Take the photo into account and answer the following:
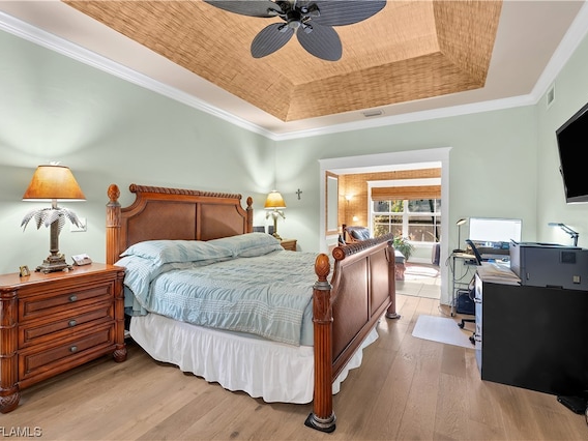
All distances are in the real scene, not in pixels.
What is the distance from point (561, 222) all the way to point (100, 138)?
176 inches

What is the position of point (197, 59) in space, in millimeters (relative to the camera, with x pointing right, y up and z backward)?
(-989, 1655, -3055)

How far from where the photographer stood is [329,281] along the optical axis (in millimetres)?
2029

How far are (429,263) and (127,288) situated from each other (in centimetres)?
709

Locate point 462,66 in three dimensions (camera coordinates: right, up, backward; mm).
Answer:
(1835, 1673, -3126)

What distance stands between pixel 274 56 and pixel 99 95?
6.05 feet

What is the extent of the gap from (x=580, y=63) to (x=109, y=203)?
4.28 meters

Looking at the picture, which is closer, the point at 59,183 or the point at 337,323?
the point at 337,323

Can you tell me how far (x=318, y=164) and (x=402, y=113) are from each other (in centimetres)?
154

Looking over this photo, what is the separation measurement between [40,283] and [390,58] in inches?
150

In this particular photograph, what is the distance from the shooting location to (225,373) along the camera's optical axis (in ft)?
7.06

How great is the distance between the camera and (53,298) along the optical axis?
85.1 inches

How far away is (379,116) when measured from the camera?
14.4 feet

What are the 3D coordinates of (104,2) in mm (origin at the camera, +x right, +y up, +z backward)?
(-1454, 1673, -2308)

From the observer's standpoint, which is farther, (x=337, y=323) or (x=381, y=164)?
(x=381, y=164)

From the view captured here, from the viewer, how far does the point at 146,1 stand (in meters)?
2.39

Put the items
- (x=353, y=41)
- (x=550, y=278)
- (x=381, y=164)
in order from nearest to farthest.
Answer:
(x=550, y=278) → (x=353, y=41) → (x=381, y=164)

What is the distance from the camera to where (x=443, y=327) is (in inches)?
127

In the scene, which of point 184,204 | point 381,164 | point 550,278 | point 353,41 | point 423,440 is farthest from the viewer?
point 381,164

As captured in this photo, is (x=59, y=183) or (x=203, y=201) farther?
(x=203, y=201)

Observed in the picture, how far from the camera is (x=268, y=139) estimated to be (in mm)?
5306

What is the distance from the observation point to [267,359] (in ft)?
6.43

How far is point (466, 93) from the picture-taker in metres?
3.56
